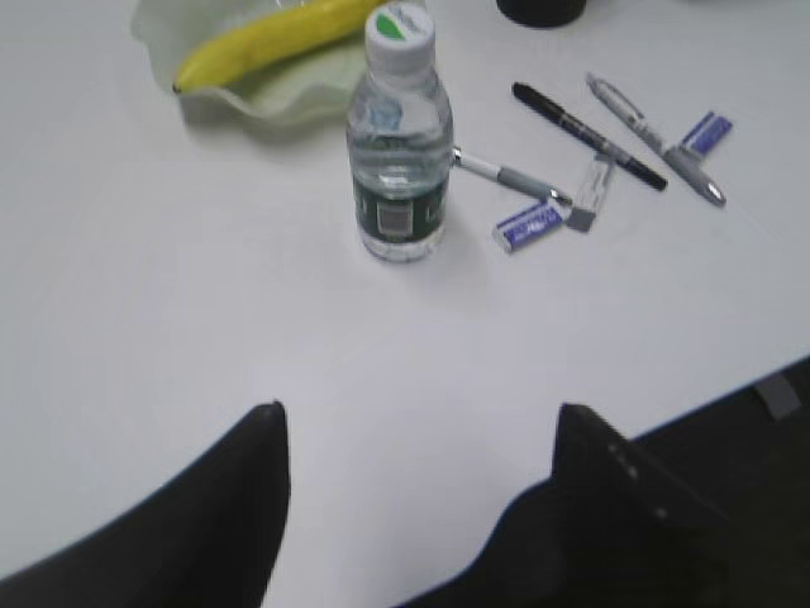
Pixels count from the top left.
(1) I need to line up with the grey pen @ 676,157. How far sideways? Tell me briefly.
Solution: 18.7 cm right or so.
(2) Relative to the gripper, is the banana @ 282,34 on the left?
Solution: yes
(3) How far past the fingertips, in the pointing direction, is the banana @ 282,34? Tell me briefly.
Solution: Close to 40.7 cm.
(4) How would you describe where the bottle @ 400,117 is, relative to the fingers, on all three gripper axes? Tell me briefly.
Solution: 0.6 cm left, 4.1 cm up and 21.4 cm forward in the gripper frame.
(5) up or down in the picture so the gripper points at the banana @ 282,34
Tell me briefly.
Solution: The gripper should go up.
(6) How far in the gripper's pointing direction does the grey pen @ 676,157 lie beyond the fingertips? Tell me briefly.
Solution: 34.9 cm.
